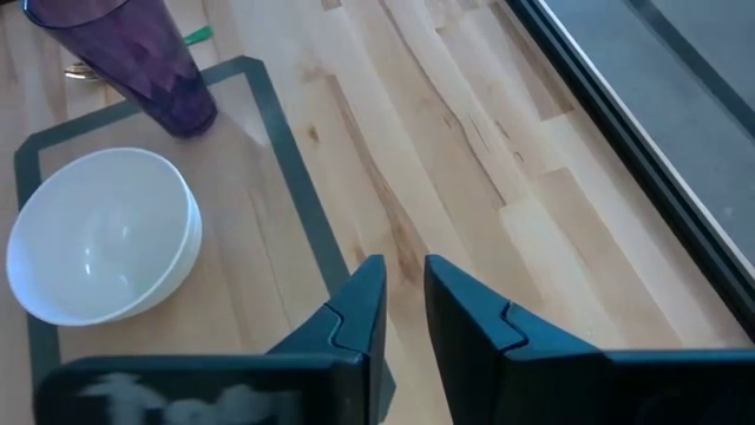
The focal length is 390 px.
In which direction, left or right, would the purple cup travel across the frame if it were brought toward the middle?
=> right
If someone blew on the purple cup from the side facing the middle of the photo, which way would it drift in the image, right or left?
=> left
